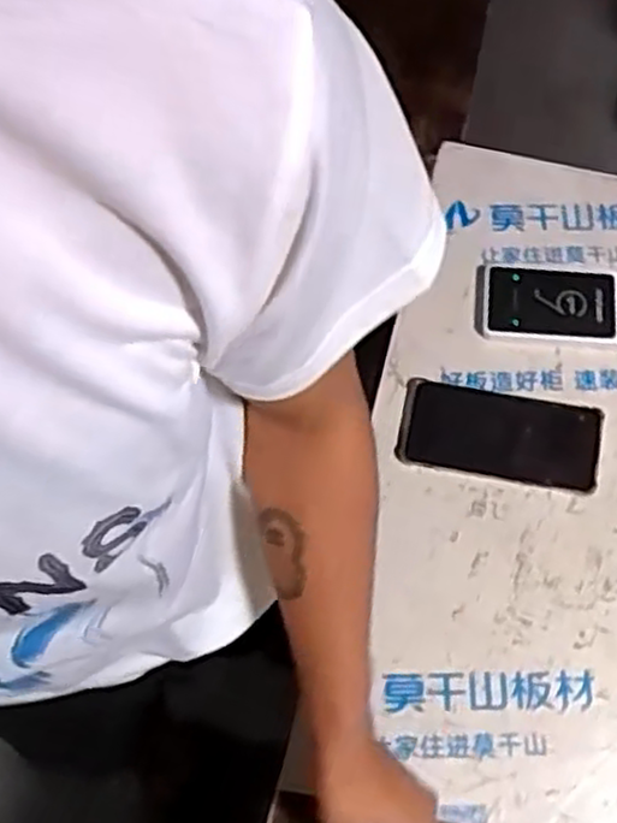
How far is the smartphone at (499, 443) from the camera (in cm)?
73.1
